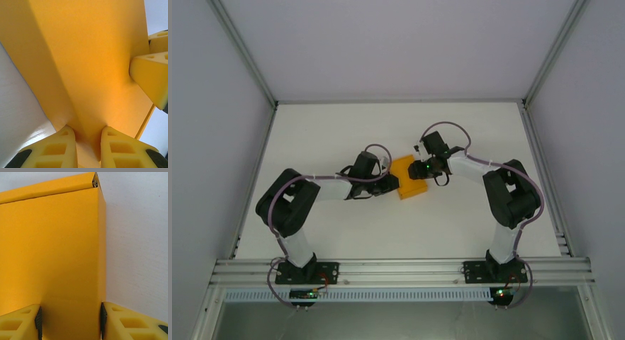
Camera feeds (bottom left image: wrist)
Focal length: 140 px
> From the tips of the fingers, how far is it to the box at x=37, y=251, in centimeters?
4.5 cm
